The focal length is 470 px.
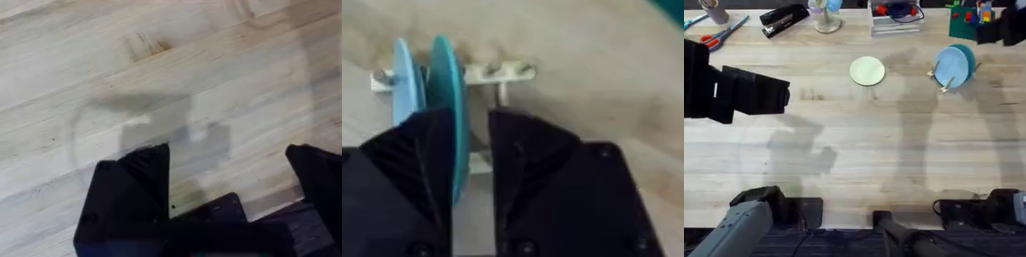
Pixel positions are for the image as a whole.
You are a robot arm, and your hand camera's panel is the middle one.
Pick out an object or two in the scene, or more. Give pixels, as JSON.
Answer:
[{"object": "teal plate", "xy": [447, 102]}, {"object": "paler light-blue plate", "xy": [402, 83]}]

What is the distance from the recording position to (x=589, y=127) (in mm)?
387

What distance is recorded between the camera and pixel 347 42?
35.1cm

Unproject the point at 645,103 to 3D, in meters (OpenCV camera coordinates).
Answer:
(0.108, -0.021, 0.394)

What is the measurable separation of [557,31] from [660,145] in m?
0.13

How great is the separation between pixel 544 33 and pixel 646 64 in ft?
0.29

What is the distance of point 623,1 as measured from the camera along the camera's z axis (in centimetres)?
38.7

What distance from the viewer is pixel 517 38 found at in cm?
37.4

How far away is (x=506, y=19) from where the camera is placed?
37.2 centimetres

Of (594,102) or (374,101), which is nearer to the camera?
(374,101)

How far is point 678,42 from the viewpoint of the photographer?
15.61 inches

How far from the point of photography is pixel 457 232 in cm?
37.2

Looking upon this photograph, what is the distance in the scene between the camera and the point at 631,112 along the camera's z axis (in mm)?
393

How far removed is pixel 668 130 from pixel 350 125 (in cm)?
25.7

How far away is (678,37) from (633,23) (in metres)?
0.04

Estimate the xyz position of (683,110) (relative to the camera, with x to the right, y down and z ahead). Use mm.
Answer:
(140, -16, 400)
